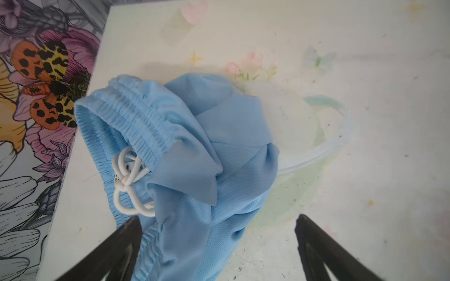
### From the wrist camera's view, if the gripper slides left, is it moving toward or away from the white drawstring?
toward

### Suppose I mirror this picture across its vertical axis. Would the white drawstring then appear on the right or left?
right

